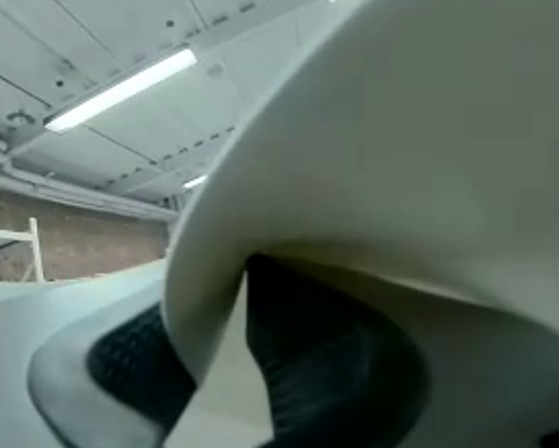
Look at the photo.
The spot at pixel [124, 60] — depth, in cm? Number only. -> 192.4
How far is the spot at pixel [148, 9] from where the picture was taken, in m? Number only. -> 1.544
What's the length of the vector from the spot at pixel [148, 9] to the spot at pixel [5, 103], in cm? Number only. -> 147.8
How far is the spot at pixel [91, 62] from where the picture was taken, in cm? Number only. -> 179.8
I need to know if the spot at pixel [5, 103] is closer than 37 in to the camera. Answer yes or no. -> No.
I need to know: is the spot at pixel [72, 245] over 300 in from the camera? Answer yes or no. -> No.
